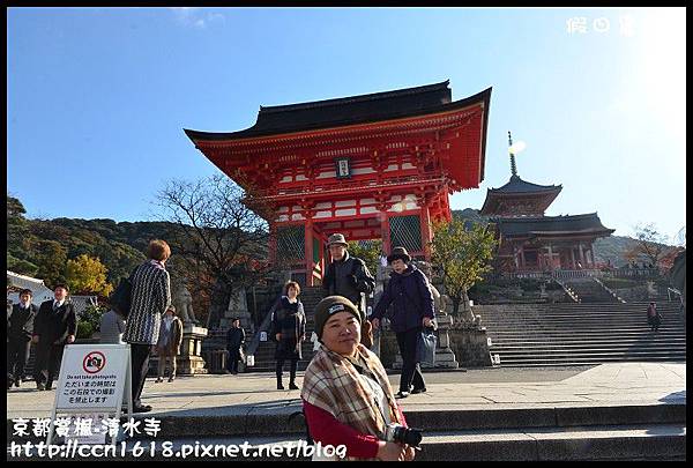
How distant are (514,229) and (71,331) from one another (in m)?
34.7

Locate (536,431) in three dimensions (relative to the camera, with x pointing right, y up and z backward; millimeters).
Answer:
(1501, -1560, -3561)

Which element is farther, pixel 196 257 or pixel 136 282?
pixel 196 257

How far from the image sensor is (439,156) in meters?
20.2

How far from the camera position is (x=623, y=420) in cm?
373

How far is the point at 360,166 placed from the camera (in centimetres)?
2033

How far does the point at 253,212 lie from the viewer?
1591 centimetres

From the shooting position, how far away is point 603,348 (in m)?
13.3

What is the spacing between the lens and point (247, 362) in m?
11.6

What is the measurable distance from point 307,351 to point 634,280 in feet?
99.5

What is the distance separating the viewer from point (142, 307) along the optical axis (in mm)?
4109

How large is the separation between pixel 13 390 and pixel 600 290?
3086 cm

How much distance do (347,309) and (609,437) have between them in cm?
247

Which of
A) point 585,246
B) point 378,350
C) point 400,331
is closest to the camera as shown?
point 400,331

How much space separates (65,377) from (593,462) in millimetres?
3922

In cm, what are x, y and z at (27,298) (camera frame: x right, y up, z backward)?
(-550, -111, -777)

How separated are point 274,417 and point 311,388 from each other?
195 centimetres

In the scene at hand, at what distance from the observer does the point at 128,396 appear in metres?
3.58

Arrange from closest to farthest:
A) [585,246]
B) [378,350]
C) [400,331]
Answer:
[400,331] → [378,350] → [585,246]

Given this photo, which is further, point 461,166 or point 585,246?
point 585,246

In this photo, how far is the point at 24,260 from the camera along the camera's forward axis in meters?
34.8

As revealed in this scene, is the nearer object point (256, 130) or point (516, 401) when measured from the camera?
point (516, 401)

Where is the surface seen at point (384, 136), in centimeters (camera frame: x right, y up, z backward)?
(161, 416, -1933)
